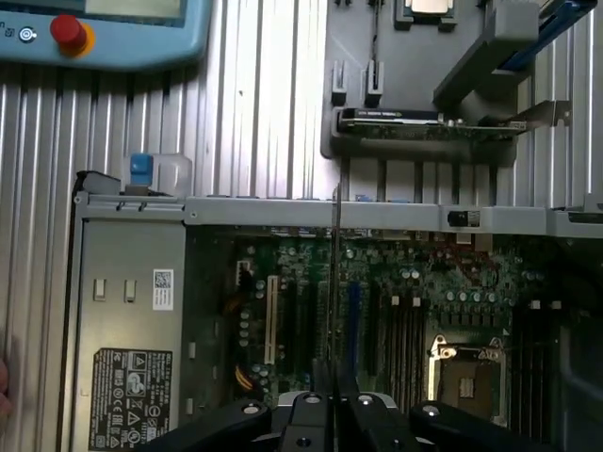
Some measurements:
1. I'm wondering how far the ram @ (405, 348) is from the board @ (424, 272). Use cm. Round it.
Estimated: 8 centimetres.
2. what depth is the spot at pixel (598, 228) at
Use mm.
The spot at pixel (598, 228) sits about 240 millimetres away.
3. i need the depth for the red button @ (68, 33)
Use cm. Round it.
It's 35 centimetres away.
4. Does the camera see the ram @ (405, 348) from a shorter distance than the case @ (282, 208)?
No
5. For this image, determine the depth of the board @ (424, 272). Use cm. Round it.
Roughly 38 centimetres from the viewpoint.
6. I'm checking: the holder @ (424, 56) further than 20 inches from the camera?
No
